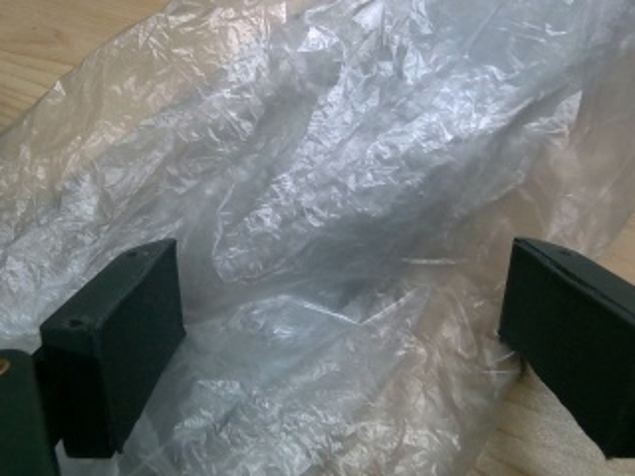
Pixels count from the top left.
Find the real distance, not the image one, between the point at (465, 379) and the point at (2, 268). 11.8 cm
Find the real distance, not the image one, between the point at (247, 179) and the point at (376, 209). 3.6 cm
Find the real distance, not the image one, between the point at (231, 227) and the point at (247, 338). 2.9 cm
